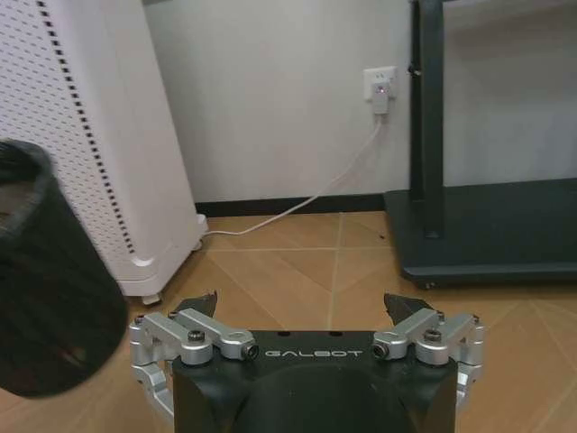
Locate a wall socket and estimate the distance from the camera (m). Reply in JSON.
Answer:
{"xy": [380, 74], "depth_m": 0.978}

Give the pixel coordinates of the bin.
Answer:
(45, 307)

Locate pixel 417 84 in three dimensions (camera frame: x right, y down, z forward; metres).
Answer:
(0.321, -0.327, 0.845)

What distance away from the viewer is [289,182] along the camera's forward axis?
3.872 ft

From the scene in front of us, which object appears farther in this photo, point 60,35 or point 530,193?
point 530,193

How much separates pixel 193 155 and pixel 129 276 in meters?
0.547

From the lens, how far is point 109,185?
0.693m

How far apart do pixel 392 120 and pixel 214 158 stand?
58.4 centimetres

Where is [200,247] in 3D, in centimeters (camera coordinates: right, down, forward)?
(-25.9, 8.6, 109.4)

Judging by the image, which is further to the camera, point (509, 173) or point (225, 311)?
point (509, 173)

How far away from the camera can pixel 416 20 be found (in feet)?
2.599

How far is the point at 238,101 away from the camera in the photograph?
109.4 cm

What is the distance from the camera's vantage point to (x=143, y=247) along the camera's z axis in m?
0.764

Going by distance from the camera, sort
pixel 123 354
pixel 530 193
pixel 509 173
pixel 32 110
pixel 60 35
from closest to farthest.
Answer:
pixel 60 35 < pixel 32 110 < pixel 123 354 < pixel 530 193 < pixel 509 173

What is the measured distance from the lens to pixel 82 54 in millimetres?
604

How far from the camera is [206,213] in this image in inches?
50.39

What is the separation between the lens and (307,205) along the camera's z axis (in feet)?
3.913

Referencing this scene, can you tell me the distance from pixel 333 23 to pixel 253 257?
0.677 metres

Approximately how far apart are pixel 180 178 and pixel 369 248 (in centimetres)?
53.8
